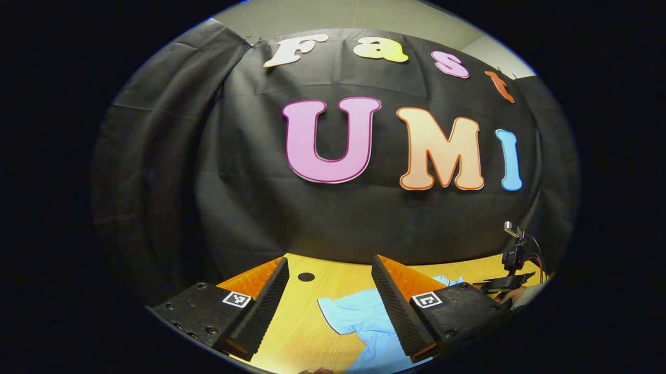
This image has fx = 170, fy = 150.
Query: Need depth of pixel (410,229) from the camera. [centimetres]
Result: 46.5
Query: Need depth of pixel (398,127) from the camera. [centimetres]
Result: 44.5
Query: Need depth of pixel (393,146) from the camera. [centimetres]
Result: 44.8
